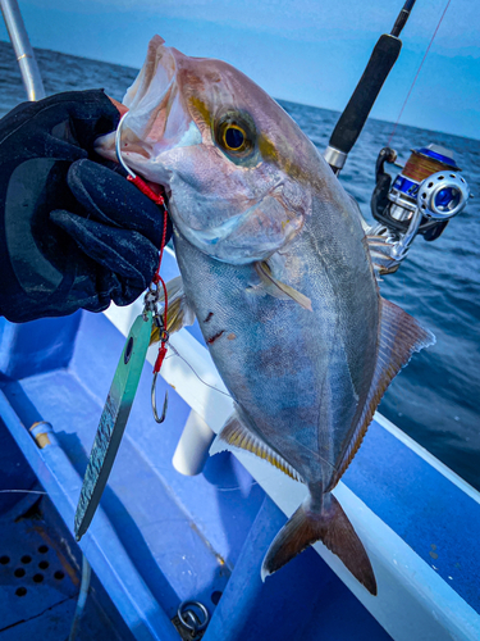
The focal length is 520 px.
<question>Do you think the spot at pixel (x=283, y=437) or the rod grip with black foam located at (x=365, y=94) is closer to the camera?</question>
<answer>The nearer one is the spot at pixel (x=283, y=437).</answer>
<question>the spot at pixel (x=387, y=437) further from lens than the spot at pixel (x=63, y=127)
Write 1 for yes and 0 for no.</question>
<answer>1</answer>
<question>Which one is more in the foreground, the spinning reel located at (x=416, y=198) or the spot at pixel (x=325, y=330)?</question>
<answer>Should be the spot at pixel (x=325, y=330).</answer>
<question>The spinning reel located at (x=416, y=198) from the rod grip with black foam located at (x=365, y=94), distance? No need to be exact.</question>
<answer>About 12 centimetres, straight-line.</answer>
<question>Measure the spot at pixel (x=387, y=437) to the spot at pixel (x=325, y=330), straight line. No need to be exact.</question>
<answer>It comes to 24 centimetres.</answer>
